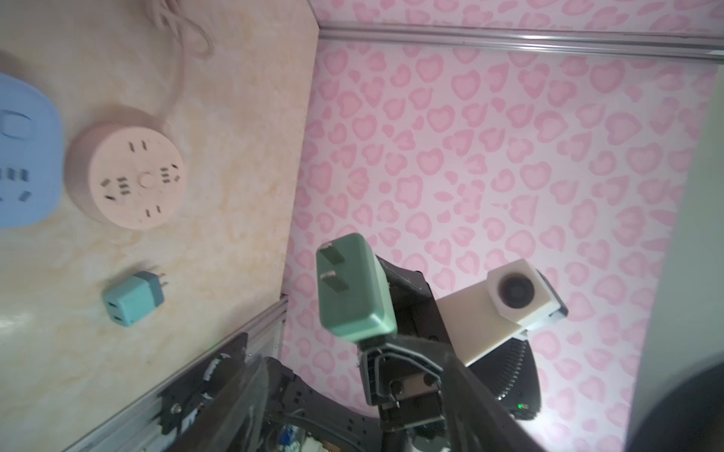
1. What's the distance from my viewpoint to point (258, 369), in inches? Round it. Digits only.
3
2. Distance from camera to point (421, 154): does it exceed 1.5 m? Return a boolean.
false
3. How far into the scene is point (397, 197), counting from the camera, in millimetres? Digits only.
717
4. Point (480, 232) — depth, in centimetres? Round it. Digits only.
68
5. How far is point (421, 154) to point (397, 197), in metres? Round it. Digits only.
0.13
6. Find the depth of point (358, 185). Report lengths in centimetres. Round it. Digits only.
74
